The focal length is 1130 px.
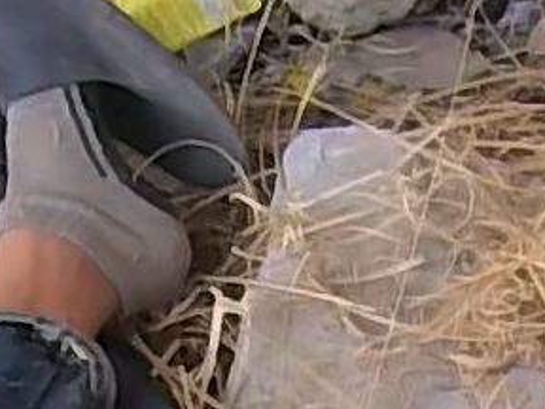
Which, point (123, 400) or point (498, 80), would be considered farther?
point (498, 80)

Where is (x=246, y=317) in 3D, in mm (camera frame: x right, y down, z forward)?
(-16, 70, 706)

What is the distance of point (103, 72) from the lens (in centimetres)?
74.1

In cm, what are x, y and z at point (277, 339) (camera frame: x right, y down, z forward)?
(0.3, 8.5, 71.3)

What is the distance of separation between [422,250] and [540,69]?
324 millimetres

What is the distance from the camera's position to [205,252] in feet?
2.702

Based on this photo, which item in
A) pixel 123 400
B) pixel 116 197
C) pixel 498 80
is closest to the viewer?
pixel 123 400

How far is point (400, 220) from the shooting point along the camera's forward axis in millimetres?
735

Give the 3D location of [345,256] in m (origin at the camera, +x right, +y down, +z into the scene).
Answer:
(0.047, 0.034, 0.733)

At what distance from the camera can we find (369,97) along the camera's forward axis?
951 mm

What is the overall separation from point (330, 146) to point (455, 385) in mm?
206

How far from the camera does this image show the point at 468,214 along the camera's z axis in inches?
28.92

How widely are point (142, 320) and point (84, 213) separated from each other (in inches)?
3.87

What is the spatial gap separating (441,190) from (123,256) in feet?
0.707

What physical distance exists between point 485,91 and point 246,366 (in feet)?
1.173

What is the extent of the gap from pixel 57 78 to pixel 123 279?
0.437ft

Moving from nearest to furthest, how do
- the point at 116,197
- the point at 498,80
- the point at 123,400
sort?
the point at 123,400 → the point at 116,197 → the point at 498,80

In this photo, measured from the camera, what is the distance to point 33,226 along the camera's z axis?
27.33 inches

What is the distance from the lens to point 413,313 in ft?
2.275

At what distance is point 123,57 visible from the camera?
74.7 cm

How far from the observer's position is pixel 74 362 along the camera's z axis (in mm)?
628
